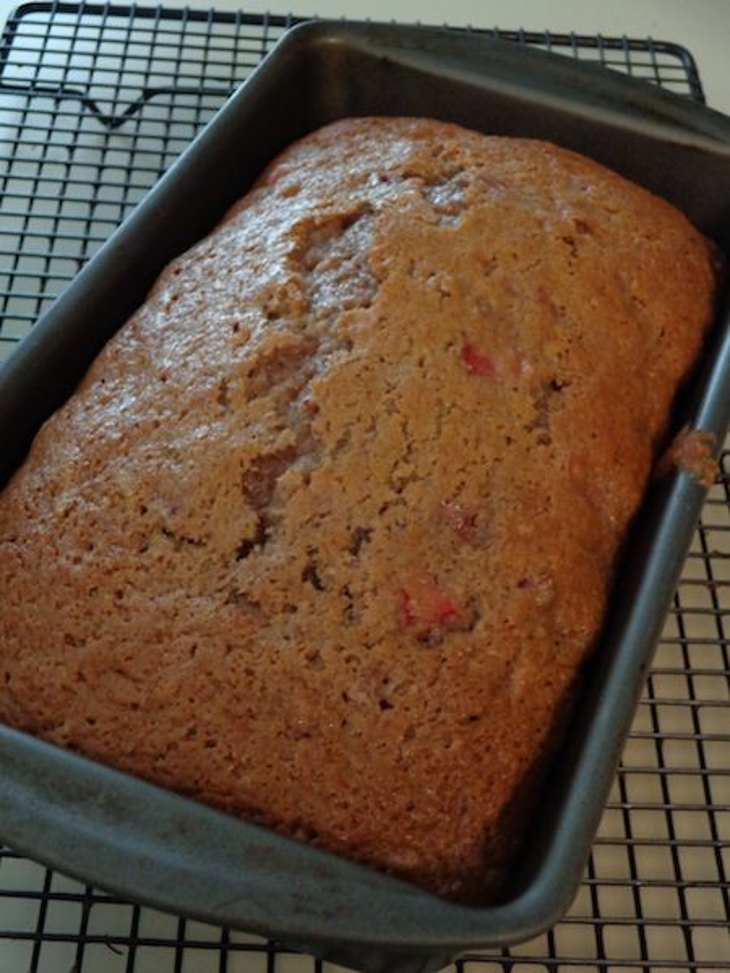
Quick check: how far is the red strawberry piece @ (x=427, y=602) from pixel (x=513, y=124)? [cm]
15.1
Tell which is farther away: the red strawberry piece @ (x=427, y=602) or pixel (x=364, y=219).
pixel (x=364, y=219)
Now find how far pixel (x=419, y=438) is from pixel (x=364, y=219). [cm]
6.3
